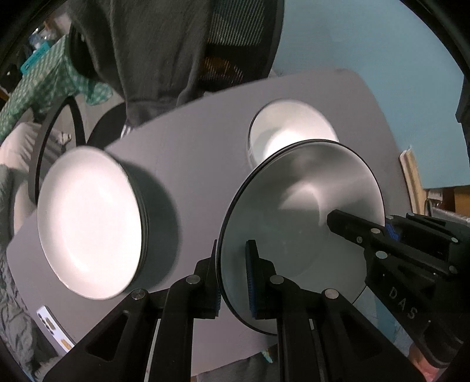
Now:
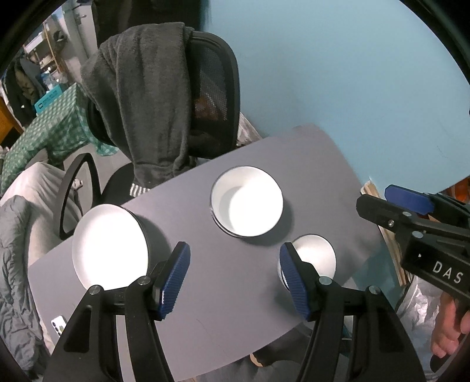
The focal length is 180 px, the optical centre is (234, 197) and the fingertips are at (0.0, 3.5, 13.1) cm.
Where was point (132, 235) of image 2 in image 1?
[114, 188]
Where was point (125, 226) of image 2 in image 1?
[106, 178]
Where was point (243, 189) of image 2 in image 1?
[283, 134]
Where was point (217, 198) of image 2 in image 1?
[253, 140]
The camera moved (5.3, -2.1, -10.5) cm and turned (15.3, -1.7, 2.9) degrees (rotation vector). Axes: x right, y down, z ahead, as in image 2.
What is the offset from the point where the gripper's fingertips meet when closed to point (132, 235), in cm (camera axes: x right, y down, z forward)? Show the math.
Match in image 1: (114, 188)
Lens distortion: too large to triangulate
Estimated depth ≈ 27.8 cm
Right of the camera ≈ -18.3 cm
Down from the camera ≈ 6.8 cm
Offset = (right, down, depth) - fingertips = (-18.3, 6.8, 27.8) - (0.0, 3.5, 13.1) = (-18.3, 3.3, 14.7) cm
If I closed now, would that point be between the fingertips? no
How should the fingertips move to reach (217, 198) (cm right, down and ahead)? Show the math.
Match in image 1: (253, 140)
Lens distortion: small
Corrected for the turn = (253, 140) rotated by (-15.3, 1.7, -2.9) degrees = (256, 189)
Parallax in x = 256 - 217 = 39 px
Pixels from centre = 256 - 234 = 22 px
Depth = (focal length · move right - pixels from centre · move ahead) / parallax = (180 · 5.3 - 22 · (-10.5)) / 39 = (954 - (-231)) / 39 = 1185 / 39 = 30.4 cm
Right of the camera = (x - centre x) · depth / focal length = (217 - 234) · 30.4 / 180 = -2.9 cm
Down from the camera = (y - centre y) · depth / focal length = (198 - 197) · 30.4 / 180 = 0.2 cm
Offset = (right, down, depth) - fingertips = (-2.9, 0.2, 30.4) - (0.0, 3.5, 13.1) = (-2.9, -3.3, 17.3) cm
If I closed now, would that point be between the fingertips? no
